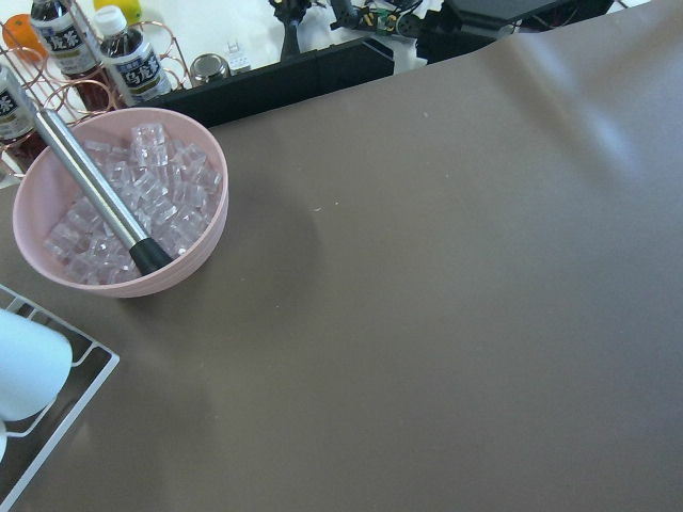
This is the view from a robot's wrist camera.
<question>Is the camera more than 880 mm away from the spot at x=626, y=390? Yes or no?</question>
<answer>no</answer>
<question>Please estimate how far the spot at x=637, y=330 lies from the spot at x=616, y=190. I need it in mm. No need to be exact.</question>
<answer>around 165 mm</answer>
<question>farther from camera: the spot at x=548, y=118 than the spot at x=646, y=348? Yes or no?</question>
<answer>yes</answer>
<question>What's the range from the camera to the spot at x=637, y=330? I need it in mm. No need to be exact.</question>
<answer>around 489 mm</answer>
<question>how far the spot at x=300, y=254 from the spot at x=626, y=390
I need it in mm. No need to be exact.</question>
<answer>around 345 mm</answer>
